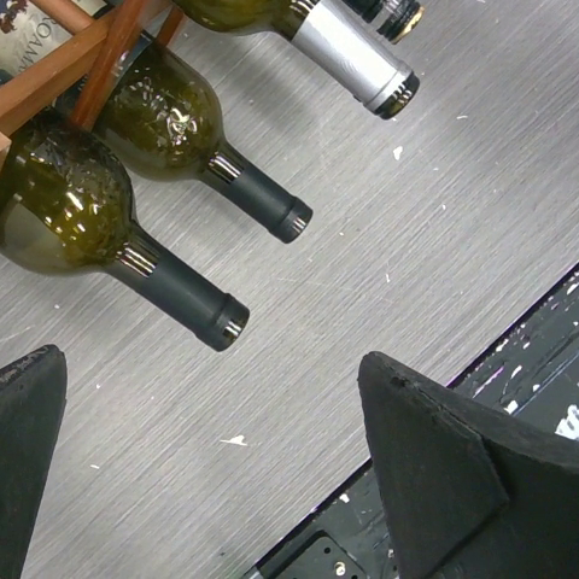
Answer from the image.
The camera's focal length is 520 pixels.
Reading the scene right to left like a line of text, which comes first, the green bottle seen at (323, 30) or the wine bottle seen at (60, 226)?
[A] the wine bottle
[B] the green bottle
=> [B]
If this photo were mirrored left-to-right, would the green bottle seen at (323, 30) then appear to the left of the wine bottle seen at (60, 226)?
[A] no
[B] yes
=> [B]
